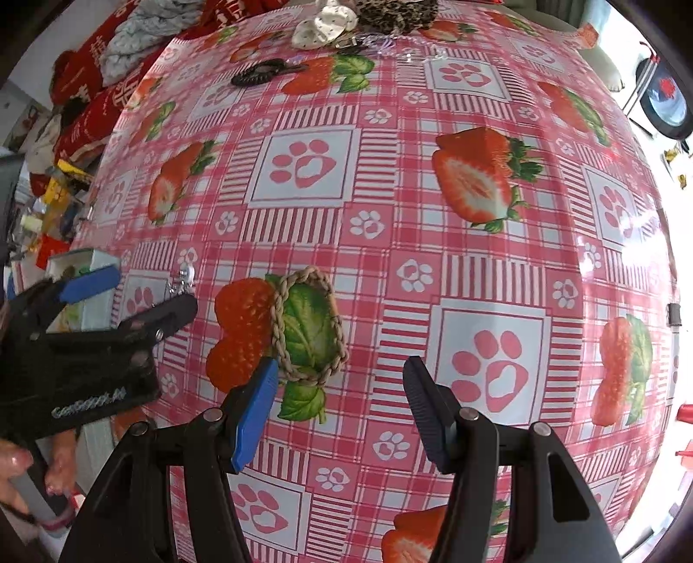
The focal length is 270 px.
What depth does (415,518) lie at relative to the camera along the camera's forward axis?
111mm

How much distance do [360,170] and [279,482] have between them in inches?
7.89

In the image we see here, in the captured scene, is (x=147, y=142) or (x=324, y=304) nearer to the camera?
(x=324, y=304)

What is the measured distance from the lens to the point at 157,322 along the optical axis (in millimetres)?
107

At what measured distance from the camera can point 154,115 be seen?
0.787 ft

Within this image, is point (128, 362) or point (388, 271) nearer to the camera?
point (128, 362)

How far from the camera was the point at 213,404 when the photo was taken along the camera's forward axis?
0.483 ft

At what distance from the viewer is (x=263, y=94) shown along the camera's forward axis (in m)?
0.191

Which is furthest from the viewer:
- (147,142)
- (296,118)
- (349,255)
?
(147,142)

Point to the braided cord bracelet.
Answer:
(310, 328)

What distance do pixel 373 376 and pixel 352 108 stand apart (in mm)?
188

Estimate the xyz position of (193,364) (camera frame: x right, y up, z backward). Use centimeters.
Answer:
(-9.7, -4.6, -15.5)

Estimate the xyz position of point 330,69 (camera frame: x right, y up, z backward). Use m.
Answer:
(-0.008, 0.213, -0.182)

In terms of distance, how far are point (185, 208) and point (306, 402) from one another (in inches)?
6.75

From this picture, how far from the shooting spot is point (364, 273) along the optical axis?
5.62 inches

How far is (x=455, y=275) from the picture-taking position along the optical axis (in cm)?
13.2

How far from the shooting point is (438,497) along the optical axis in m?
0.111

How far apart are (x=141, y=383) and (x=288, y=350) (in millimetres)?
81
